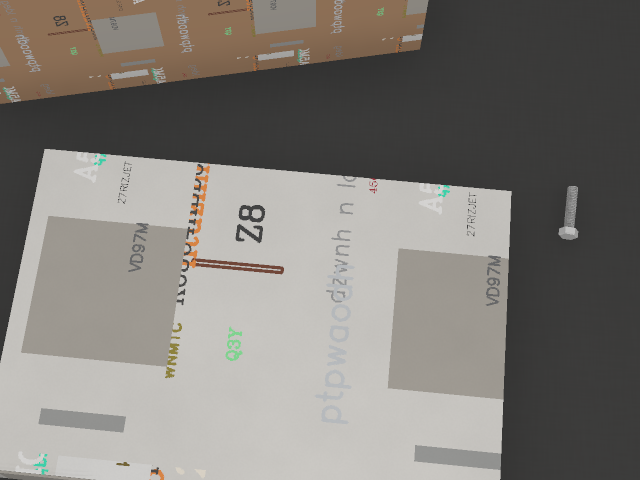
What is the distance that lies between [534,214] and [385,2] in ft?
0.400

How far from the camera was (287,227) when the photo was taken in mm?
485

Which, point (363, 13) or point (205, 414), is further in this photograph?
point (363, 13)

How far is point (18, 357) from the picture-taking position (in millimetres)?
464

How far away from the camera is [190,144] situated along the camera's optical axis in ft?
1.706

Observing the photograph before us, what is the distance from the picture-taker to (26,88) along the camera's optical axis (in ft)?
1.695

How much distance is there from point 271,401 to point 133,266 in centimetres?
8.8

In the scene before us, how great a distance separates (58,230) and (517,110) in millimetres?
228

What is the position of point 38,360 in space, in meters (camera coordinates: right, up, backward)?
(-0.122, -0.052, -0.464)

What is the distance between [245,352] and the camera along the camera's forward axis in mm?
465

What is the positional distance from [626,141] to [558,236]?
0.062 m

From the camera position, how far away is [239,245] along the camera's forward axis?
482 mm

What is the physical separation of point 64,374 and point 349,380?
12.3 centimetres

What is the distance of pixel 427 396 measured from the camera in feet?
1.504

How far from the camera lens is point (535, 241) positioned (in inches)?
19.80

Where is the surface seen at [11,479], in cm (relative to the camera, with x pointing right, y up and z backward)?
(-13.4, -10.4, -46.4)

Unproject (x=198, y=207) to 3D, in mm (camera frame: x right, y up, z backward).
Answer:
(-56, 15, -489)

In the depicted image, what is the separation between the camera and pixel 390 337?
1.534ft

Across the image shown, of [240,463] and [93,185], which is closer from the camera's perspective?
[240,463]

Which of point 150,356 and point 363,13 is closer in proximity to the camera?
point 150,356

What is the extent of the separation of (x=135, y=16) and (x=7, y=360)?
161mm
